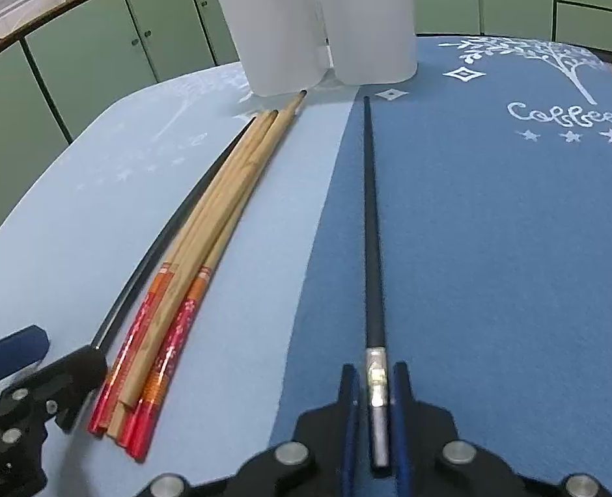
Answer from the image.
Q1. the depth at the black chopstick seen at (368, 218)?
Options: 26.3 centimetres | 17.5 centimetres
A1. 17.5 centimetres

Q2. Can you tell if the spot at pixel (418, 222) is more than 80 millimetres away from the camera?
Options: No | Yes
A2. Yes

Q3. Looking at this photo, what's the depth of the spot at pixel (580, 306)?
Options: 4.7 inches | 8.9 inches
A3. 4.7 inches

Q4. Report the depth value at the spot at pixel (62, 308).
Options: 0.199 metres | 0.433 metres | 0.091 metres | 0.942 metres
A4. 0.199 metres

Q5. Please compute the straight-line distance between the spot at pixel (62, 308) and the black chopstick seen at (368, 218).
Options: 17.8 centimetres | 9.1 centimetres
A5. 17.8 centimetres

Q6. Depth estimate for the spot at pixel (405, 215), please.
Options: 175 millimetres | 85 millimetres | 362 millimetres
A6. 175 millimetres

